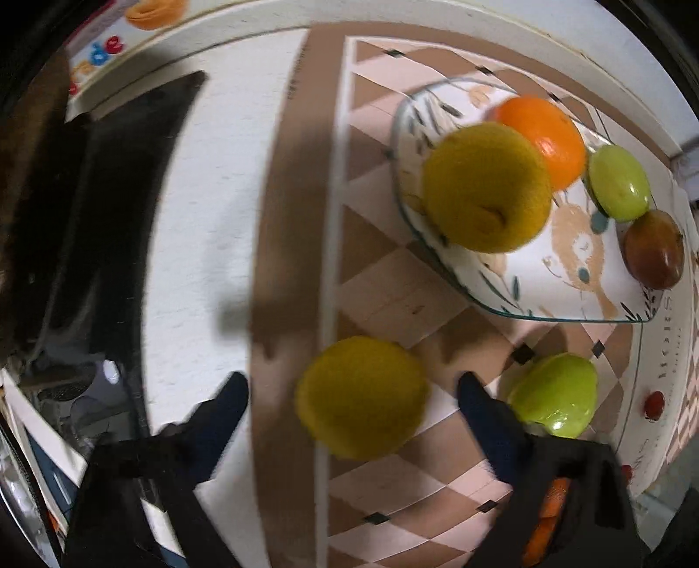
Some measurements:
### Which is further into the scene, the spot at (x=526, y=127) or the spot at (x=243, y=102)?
The spot at (x=243, y=102).

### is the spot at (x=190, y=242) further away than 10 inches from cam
No.

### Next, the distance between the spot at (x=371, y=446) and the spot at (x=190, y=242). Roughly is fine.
6 inches.

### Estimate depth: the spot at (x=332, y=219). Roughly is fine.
6 inches.

